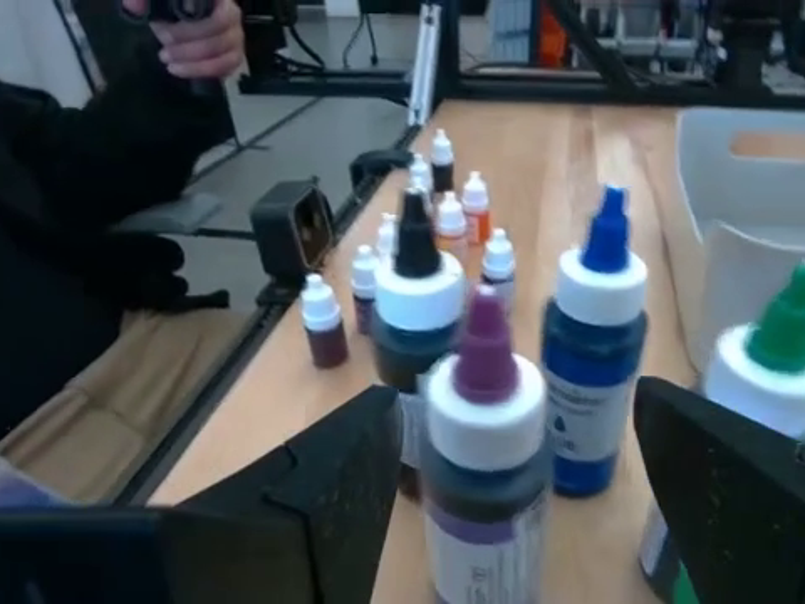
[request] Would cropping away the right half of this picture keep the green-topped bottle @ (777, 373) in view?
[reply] No.
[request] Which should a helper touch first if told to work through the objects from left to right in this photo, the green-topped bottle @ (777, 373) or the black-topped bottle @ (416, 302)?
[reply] The black-topped bottle.
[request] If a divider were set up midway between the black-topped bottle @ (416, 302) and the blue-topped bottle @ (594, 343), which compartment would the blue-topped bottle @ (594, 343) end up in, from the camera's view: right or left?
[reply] Right.
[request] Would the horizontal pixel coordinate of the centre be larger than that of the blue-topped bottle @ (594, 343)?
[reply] No.
